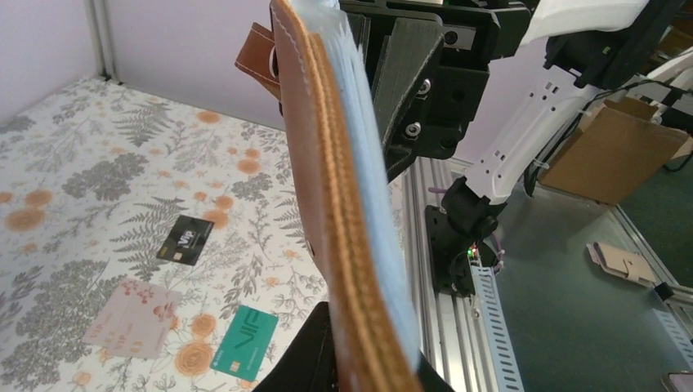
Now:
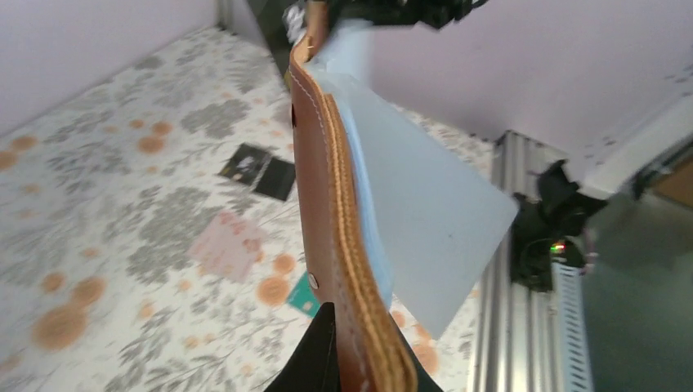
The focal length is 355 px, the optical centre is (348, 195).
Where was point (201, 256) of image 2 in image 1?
[102, 338]
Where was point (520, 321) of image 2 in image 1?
[450, 330]
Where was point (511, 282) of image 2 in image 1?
[436, 294]
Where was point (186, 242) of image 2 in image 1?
[81, 325]
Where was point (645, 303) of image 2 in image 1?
[550, 286]
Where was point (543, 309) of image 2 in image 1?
[469, 313]
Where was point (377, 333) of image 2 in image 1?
on the gripper
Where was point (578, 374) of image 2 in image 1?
[508, 368]
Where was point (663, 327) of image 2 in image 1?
[567, 305]
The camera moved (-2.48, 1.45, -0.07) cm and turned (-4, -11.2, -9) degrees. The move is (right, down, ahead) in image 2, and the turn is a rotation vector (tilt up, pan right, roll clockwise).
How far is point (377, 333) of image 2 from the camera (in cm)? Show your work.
Same point in image 1: it moves with the camera, so can't triangulate
Estimated depth ≈ 6.7 cm
